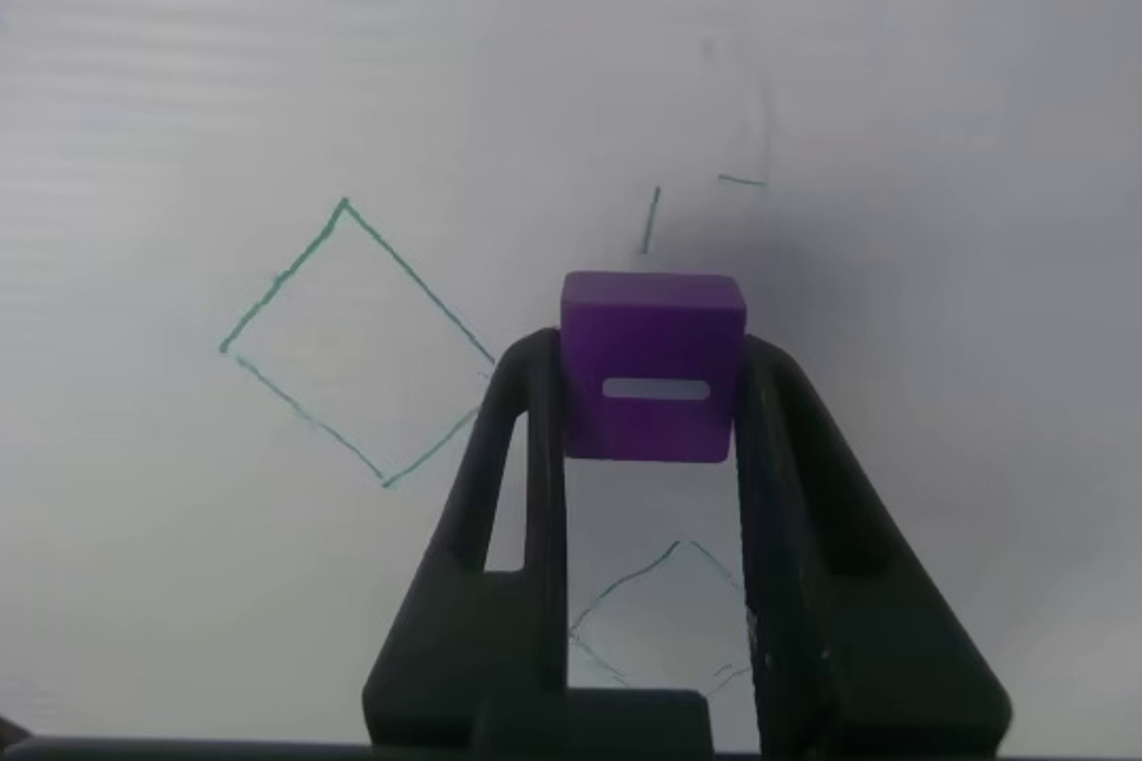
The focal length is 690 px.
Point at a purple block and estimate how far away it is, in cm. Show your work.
Position in the image: (650, 326)
Opposite edges: (648, 460), (654, 274)
Apparent size = sqrt((654 - 648)**2 + (460 - 274)**2) = 186 px
True size ~ 3.2 cm
Depth = focal length * true size / apparent size = 690 * 3.2 / 186 = 11.9 cm
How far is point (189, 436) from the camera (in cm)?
15.9
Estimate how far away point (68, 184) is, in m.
0.13
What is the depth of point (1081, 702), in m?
0.21
